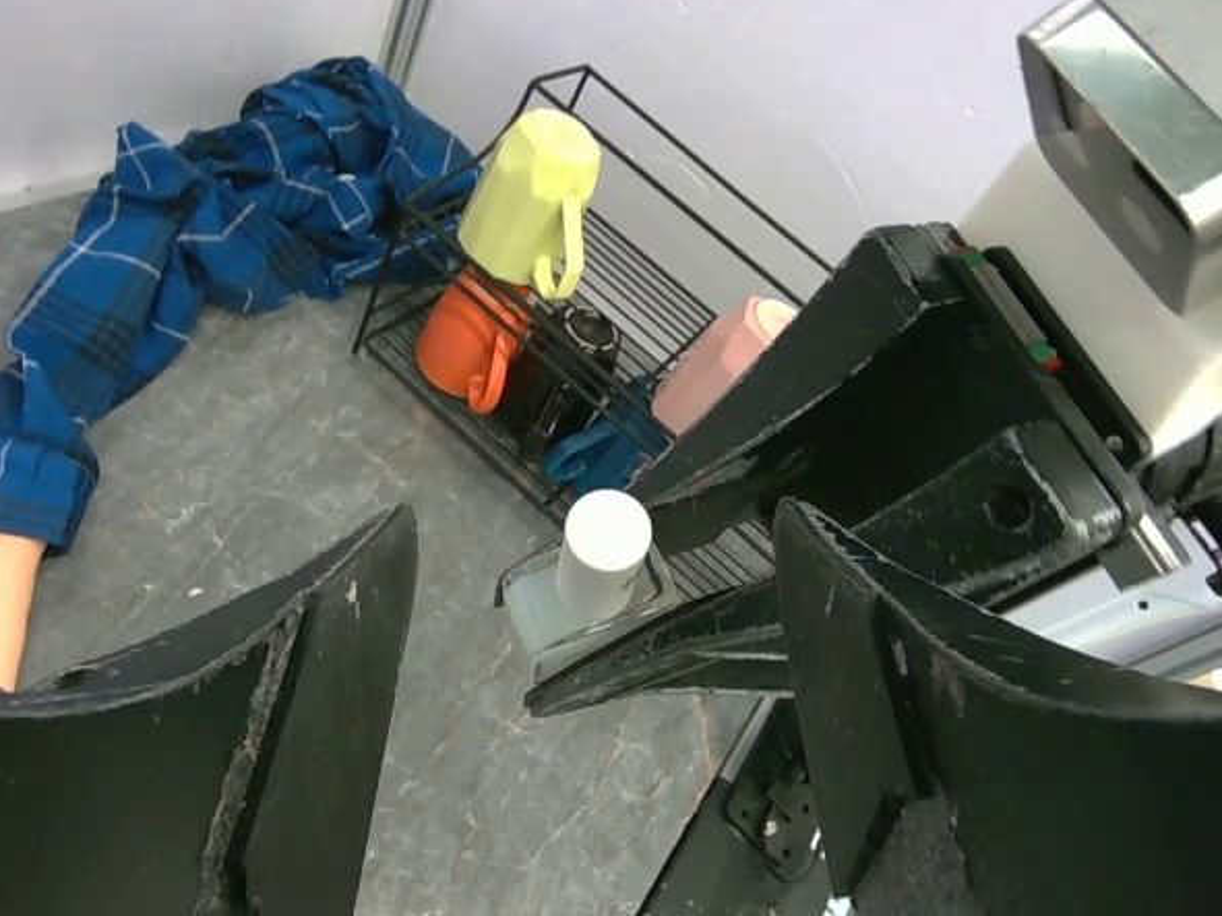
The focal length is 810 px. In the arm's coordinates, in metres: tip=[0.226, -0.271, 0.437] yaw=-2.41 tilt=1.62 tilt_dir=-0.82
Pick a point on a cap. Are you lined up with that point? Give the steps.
Cap: pixel (604, 553)
Where the gripper would land if it went straight down: (596, 523)
Offset right in the picture ≈ -0.001 m
Offset up in the picture ≈ -0.010 m
Picture right, in the arm's axes = (cos(yaw), sin(yaw)) = (cos(-2.41), sin(-2.41)) = (-0.744, -0.668)
Picture up, in the arm's axes = (-sin(yaw), cos(yaw)) = (0.668, -0.744)
Move = offset right × picture right + offset up × picture up = -0.001 × (-0.744, -0.668) + (-0.010) × (0.668, -0.744) = (-0.006, 0.008) m
Goal = tip + move = (0.226, -0.271) + (-0.006, 0.008) = (0.220, -0.263) m
Distance to move = √((-0.006)² + 0.008²) = 0.010 m
Lined up (within 0.02 m)? 0.010 < 0.02, so yes
